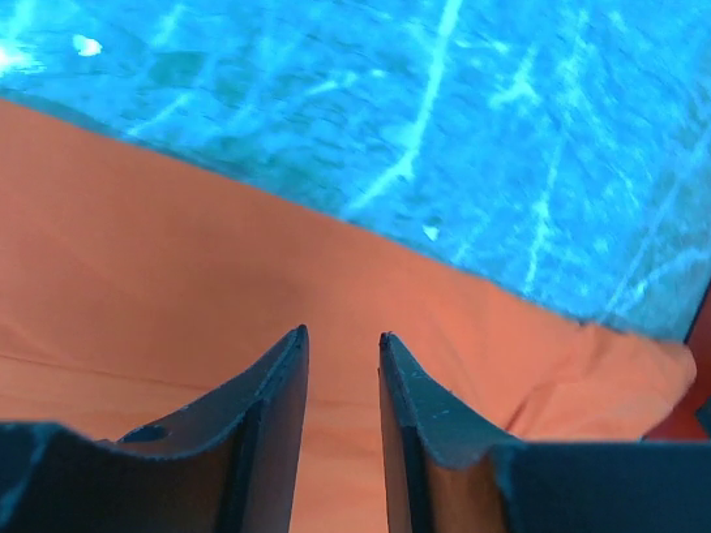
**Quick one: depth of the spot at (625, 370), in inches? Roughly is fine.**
It's roughly 14in from the lens.

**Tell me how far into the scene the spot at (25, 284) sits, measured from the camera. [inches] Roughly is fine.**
The depth is 7in.

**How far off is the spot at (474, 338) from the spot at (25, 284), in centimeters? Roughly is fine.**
Looks like 22cm.

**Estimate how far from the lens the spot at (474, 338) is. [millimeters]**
Maybe 300mm.

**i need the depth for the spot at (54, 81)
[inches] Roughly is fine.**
It's roughly 7in from the lens.

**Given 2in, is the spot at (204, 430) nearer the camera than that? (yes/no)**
no

